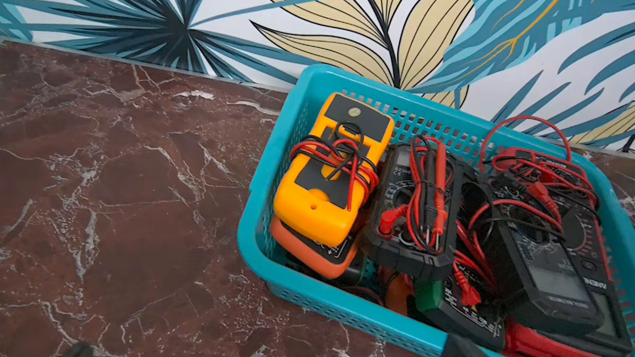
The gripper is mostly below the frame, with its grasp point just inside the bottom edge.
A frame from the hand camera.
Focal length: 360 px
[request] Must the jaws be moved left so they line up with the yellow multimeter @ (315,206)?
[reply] No.
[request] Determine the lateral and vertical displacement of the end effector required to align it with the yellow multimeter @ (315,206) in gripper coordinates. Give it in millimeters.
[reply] Move the gripper 35 millimeters to the right and 69 millimeters down.
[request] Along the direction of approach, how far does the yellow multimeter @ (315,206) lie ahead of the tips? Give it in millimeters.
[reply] The yellow multimeter @ (315,206) is 163 millimeters ahead.
